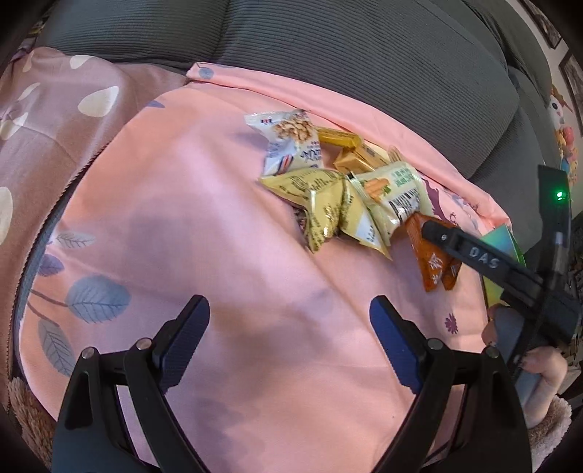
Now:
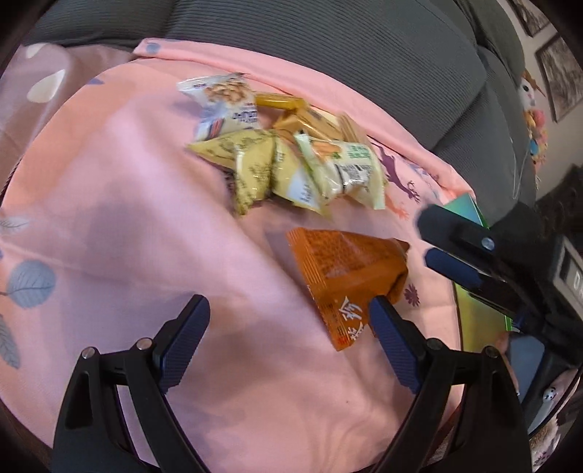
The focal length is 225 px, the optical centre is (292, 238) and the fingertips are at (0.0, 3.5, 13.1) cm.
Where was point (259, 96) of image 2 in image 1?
[320, 133]
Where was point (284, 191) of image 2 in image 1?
[352, 231]
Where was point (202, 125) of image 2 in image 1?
[270, 160]
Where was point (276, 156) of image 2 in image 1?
[346, 198]
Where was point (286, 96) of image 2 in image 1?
[342, 133]
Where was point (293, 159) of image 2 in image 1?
[359, 201]
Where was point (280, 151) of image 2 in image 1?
[349, 193]
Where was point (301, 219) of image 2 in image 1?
[367, 257]
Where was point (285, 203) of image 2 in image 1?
[353, 242]
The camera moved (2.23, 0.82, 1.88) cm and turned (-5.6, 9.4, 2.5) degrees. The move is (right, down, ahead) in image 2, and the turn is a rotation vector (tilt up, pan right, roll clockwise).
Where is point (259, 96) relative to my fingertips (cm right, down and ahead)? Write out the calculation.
In image 1: (320, 133)
Lens distortion: too large to triangulate
Estimated depth ≈ 19.8 cm
Right of the camera ≈ -3.4 cm
Down from the camera ≈ -14.8 cm
From the fingertips = (right, down, depth) - fingertips = (-3.4, -14.8, 19.8) - (0.0, 3.5, 13.1) = (-3.4, -18.3, 6.7) cm
Would closing now pinch that exact spot? no
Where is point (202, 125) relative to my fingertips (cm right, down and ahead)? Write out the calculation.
In image 1: (270, 160)
Lens distortion: too large to triangulate
Estimated depth ≈ 16.2 cm
Right of the camera ≈ -7.6 cm
Down from the camera ≈ -9.6 cm
From the fingertips = (right, down, depth) - fingertips = (-7.6, -9.6, 16.2) - (0.0, 3.5, 13.1) = (-7.6, -13.1, 3.1) cm
Would closing now pinch that exact spot? no
